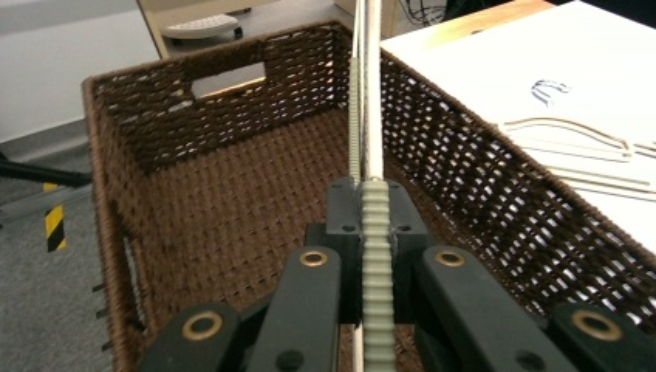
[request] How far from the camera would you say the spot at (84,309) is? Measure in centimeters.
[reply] 88.8 cm
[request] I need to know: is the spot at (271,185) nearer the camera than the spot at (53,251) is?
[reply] yes
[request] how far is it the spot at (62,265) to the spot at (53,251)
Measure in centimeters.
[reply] 7.1 cm
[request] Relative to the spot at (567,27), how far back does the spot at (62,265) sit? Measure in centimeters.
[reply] 36.1 cm
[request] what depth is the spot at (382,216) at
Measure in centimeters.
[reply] 8.5 cm
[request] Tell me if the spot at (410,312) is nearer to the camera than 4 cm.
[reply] no
